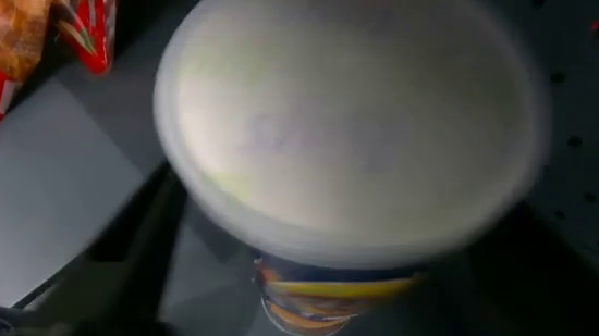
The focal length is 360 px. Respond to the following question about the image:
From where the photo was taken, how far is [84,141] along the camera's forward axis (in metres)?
0.313

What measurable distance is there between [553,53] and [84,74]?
386mm

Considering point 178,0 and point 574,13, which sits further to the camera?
point 178,0

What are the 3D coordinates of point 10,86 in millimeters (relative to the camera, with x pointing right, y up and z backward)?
(-263, 75, -317)

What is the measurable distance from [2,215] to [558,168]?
38.4 cm

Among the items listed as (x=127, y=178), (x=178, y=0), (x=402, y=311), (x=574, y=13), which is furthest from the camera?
(x=178, y=0)

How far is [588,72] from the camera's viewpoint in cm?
16.2

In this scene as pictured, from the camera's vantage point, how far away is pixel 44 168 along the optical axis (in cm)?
29.7

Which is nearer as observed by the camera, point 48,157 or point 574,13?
point 574,13

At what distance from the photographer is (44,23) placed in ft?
0.999

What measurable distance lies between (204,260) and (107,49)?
0.770 feet

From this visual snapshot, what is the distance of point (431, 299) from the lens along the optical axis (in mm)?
246

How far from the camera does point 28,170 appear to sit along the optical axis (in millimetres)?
296

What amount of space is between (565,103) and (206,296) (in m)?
0.239

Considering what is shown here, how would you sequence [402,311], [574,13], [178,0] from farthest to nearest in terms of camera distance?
[178,0], [402,311], [574,13]

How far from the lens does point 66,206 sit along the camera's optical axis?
0.918ft

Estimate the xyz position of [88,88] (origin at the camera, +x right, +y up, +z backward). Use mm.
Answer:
(-208, 78, -346)

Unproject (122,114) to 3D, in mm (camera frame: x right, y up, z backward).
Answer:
(-166, 50, -330)

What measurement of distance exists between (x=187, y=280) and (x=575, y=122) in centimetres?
24.9

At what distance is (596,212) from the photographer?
0.651 ft

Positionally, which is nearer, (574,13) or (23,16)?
(574,13)

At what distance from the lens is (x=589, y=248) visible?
0.703 feet

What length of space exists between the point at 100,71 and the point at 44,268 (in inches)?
7.74
